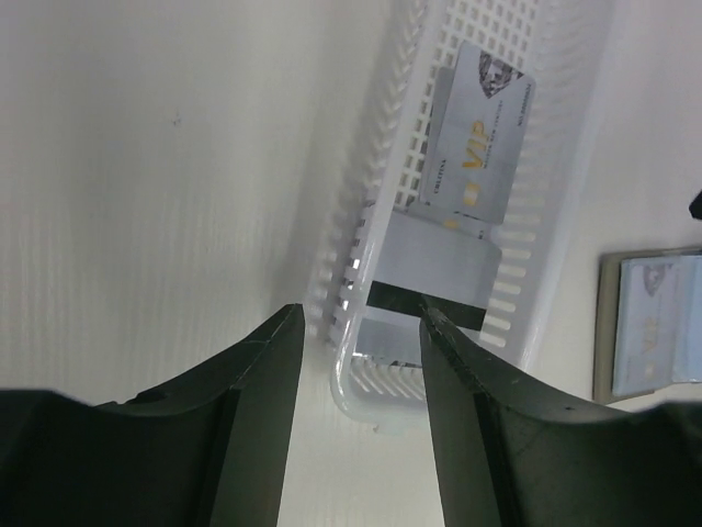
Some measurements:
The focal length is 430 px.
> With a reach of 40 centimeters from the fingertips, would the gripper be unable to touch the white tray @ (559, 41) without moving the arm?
no
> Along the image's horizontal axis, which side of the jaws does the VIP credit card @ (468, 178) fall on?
right
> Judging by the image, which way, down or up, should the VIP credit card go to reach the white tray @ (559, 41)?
up
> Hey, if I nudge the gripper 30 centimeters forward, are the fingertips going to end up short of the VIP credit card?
no
